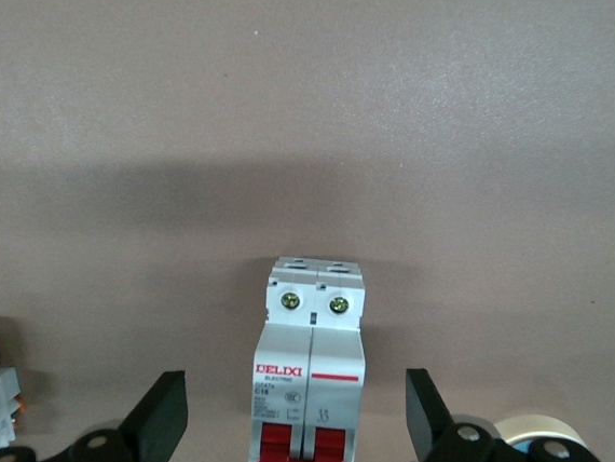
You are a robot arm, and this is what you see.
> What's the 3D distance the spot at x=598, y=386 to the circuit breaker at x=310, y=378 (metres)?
Looks like 0.158 m.
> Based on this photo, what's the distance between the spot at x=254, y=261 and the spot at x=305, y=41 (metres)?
Approximately 0.100 m.
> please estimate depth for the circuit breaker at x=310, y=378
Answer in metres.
Estimated at 0.138 m.
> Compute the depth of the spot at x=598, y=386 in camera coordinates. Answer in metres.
Estimated at 0.199 m.
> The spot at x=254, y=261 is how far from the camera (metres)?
It's about 0.197 m away.
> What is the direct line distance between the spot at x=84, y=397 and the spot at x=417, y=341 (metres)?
~0.172 m
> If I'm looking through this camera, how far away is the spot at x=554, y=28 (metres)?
It's about 0.168 m away.
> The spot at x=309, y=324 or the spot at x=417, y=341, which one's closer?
The spot at x=309, y=324.
